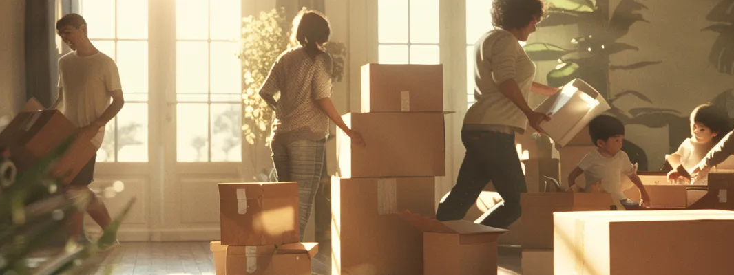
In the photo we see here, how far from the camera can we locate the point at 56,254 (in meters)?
0.56

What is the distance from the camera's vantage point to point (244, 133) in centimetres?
630

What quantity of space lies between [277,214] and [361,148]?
51cm

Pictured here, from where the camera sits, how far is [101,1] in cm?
624

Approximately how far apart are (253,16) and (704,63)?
312 centimetres

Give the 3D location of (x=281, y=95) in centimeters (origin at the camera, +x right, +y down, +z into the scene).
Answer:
(-35, -17, 394)

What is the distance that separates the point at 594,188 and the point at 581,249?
1.75m

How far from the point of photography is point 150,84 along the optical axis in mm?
6272

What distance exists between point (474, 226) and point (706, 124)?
66.1 inches

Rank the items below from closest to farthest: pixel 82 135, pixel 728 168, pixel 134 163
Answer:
pixel 82 135
pixel 728 168
pixel 134 163

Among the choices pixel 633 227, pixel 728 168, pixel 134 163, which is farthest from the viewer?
pixel 134 163

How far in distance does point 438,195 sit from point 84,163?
3592 millimetres

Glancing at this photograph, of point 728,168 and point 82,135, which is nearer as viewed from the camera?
point 82,135

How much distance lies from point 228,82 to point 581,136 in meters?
2.32

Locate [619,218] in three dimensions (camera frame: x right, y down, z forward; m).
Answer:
(0.58, 0.19, 2.22)

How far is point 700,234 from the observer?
220 centimetres

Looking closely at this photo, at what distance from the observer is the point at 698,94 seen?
22.0 ft

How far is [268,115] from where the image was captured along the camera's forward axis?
19.8 ft

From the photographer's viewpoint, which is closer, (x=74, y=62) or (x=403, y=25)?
(x=74, y=62)

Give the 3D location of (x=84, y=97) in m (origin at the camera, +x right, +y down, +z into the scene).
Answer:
(-1.11, -0.16, 3.78)

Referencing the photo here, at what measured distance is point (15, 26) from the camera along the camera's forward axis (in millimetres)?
5992

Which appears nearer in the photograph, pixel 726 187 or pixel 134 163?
pixel 726 187

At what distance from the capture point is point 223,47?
6343mm
